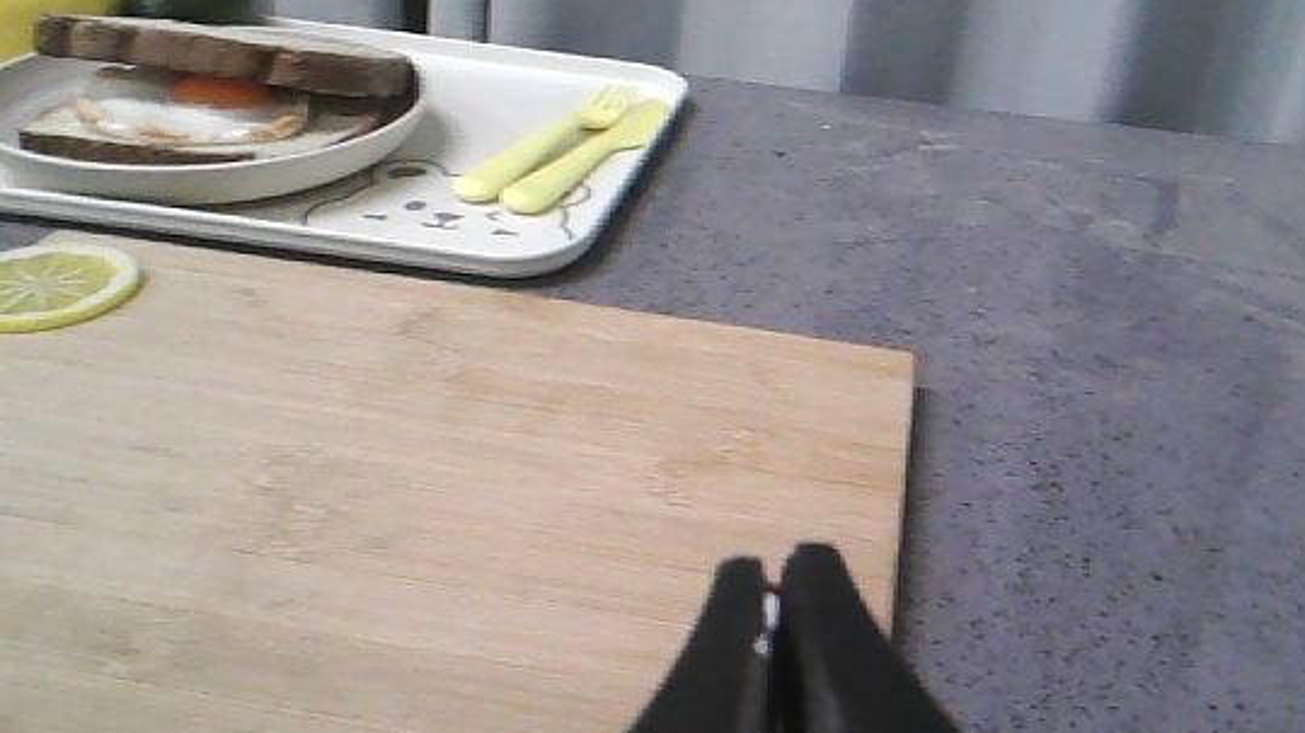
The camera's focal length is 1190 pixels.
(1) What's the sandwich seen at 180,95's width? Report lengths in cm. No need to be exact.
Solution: 6
